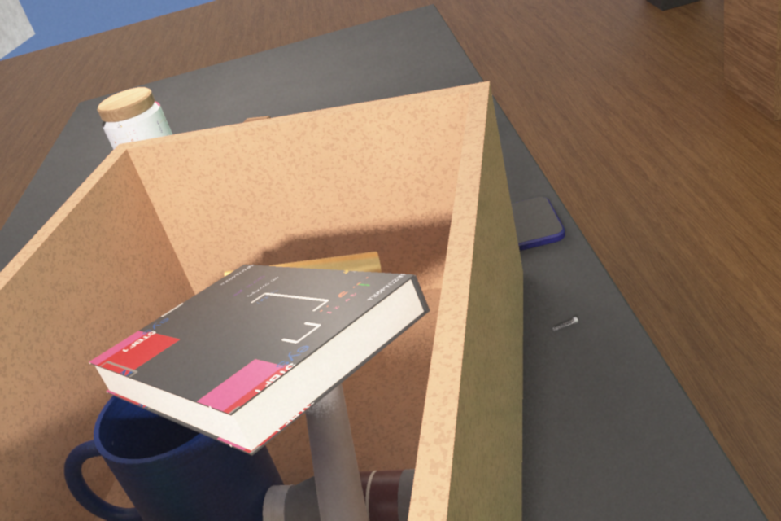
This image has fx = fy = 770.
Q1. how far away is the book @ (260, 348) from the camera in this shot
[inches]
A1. 14.8 inches or so.

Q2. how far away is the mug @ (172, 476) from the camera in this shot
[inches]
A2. 16.2 inches or so.

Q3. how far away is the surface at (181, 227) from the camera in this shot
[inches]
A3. 25.4 inches or so.

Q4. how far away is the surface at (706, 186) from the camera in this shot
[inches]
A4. 72.6 inches or so.

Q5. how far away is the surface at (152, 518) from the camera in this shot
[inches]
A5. 17.1 inches or so.

